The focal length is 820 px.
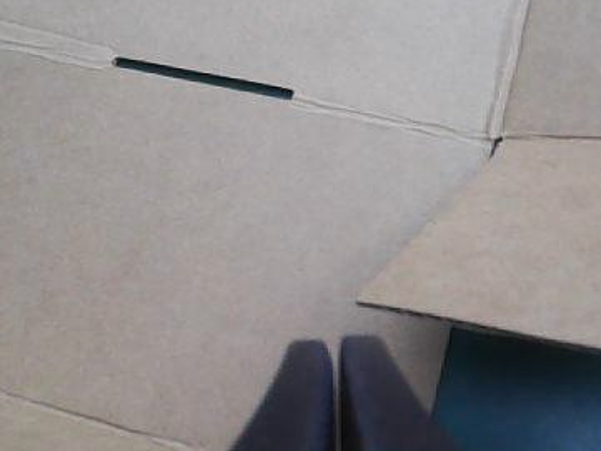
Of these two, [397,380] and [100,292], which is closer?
[397,380]

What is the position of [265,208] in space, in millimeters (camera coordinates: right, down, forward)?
(-9, -5, 223)

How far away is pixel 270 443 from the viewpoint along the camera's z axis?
88mm

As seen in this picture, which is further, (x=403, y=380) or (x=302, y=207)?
(x=302, y=207)

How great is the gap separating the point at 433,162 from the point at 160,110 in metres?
0.080

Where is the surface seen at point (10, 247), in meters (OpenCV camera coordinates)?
(-0.081, 0.006, 0.235)

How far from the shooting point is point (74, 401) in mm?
220

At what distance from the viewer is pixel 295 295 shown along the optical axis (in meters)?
0.216

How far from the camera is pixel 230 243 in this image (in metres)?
0.222

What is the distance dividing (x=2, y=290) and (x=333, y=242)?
9.3cm

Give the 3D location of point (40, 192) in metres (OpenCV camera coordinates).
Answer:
(-0.074, -0.010, 0.238)

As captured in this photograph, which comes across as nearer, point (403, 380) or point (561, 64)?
point (403, 380)

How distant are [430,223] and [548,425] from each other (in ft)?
0.179

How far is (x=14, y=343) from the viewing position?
0.228 m

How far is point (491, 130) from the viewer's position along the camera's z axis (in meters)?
0.216

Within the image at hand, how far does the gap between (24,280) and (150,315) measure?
0.039m

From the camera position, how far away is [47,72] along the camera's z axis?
0.248 m

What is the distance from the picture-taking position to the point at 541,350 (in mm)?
199

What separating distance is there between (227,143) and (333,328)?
60mm

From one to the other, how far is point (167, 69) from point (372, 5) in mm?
63

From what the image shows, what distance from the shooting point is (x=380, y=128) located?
0.730ft
